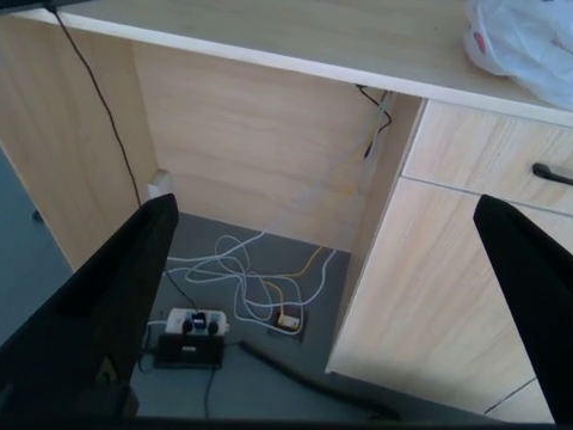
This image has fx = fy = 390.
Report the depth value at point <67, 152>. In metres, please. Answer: Around 0.974 m.
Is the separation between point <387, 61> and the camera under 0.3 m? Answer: No.
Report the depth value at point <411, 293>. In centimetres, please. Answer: Maybe 78.3 cm.
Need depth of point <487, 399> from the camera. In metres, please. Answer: About 1.019 m from the camera.
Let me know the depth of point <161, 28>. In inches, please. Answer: I'd say 21.2 in.
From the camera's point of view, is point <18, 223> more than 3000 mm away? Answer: No.
